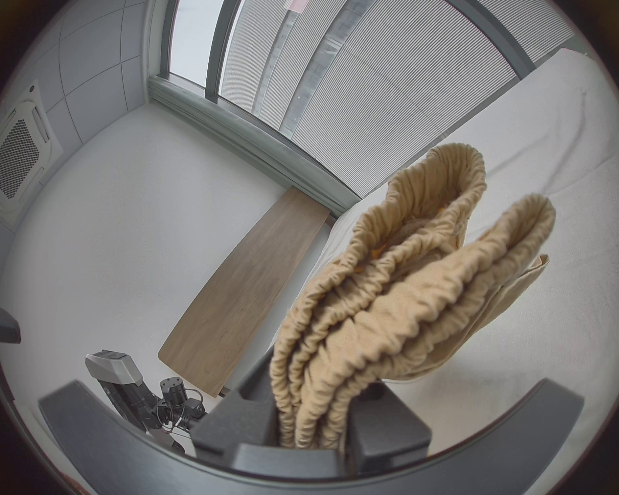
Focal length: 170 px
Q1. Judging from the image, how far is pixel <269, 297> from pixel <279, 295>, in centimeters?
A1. 6.0 cm

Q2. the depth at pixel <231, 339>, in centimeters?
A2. Pixel <231, 339> sits about 81.4 cm away.

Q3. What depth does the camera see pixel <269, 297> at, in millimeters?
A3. Roughly 978 mm.

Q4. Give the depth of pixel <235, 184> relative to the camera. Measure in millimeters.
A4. It's 1200 mm away.

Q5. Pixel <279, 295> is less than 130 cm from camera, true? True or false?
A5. True.

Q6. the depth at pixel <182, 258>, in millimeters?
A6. 886 mm, roughly.

